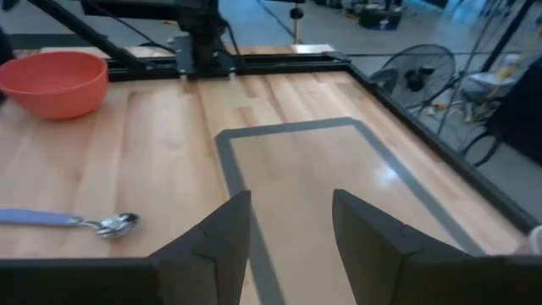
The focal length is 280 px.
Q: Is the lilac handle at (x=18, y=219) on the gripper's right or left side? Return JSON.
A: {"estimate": "left"}
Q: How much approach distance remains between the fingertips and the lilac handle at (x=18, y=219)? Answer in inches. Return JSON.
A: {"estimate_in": 7}
